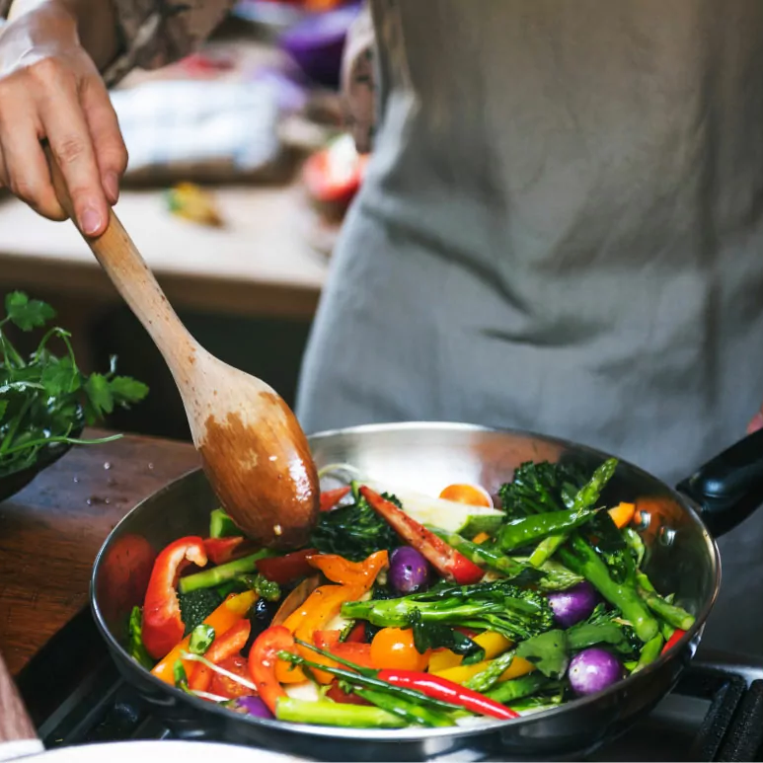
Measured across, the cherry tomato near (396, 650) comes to 2.5 cm.
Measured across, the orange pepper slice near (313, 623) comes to 1.5 cm.
